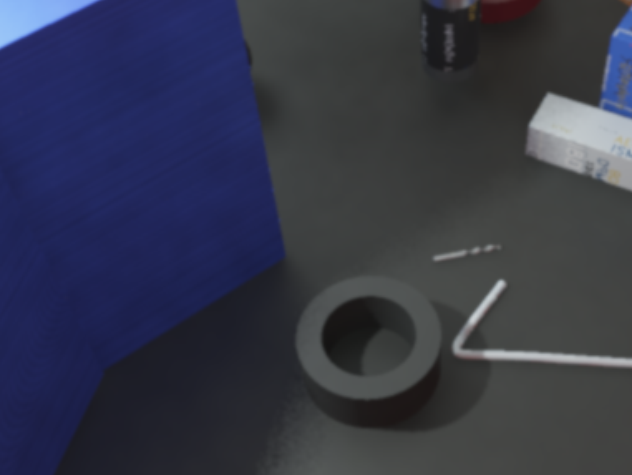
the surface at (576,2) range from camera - 111.9 centimeters
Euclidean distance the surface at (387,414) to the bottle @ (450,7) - 40.0 centimeters
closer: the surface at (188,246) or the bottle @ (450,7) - the surface at (188,246)
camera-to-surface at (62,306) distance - 79.3 centimeters
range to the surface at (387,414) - 81.4 centimeters
